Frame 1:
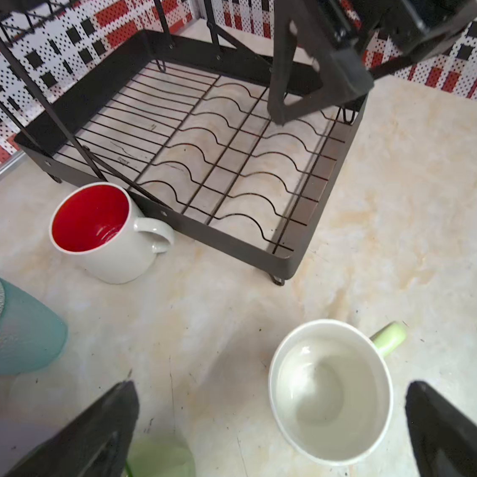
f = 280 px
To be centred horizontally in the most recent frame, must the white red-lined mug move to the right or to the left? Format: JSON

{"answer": "right"}

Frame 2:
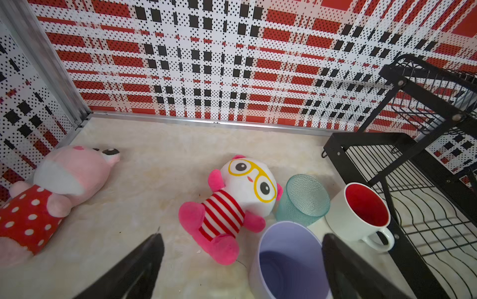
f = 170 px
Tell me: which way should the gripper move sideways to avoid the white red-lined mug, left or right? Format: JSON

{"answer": "left"}

